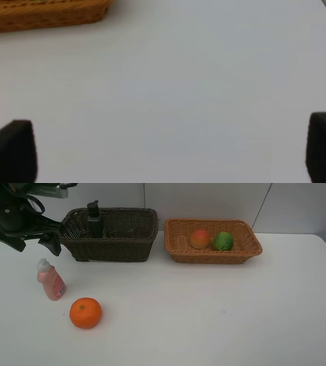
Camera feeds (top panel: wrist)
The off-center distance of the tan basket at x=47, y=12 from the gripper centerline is 14.9 cm left.
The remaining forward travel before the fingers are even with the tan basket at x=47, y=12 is 34.8 cm.
